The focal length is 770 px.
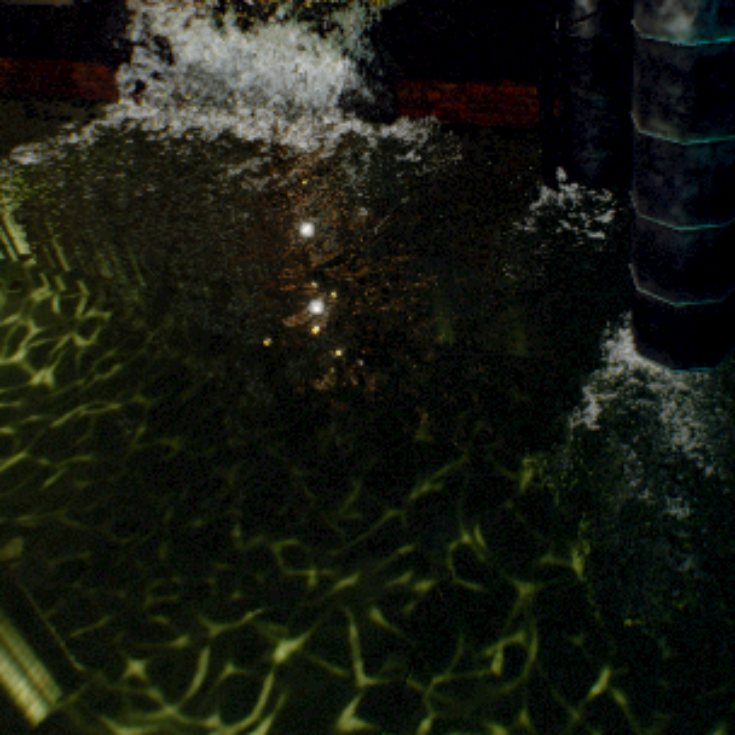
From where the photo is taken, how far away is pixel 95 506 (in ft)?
32.8

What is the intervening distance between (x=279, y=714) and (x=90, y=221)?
7291 millimetres

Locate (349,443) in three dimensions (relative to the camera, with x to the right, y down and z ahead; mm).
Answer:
(-173, 835, 9770)

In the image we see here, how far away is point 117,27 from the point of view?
8684 mm

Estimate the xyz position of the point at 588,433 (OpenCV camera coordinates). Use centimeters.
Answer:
(252, 69, 877)

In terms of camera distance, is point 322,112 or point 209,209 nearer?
point 322,112

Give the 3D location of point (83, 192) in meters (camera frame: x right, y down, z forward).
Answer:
(-4.00, -2.57, 11.20)

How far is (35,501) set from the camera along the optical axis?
1019 cm

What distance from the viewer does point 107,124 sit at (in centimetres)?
1001

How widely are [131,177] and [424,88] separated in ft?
15.8

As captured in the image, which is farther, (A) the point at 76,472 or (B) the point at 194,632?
(A) the point at 76,472

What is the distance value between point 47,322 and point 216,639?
21.6 feet

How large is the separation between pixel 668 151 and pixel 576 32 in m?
2.25

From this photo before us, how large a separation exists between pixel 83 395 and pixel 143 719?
523cm

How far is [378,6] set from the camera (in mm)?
7166

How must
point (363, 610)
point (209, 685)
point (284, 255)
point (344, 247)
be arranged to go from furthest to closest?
point (284, 255)
point (344, 247)
point (363, 610)
point (209, 685)

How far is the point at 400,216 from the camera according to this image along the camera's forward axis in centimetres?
871

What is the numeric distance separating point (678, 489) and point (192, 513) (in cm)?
609

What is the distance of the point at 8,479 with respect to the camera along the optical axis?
10608 millimetres

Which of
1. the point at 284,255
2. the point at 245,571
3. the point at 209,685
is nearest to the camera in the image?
the point at 209,685

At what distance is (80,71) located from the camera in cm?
958

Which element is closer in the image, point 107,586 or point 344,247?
point 107,586

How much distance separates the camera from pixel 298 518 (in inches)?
366
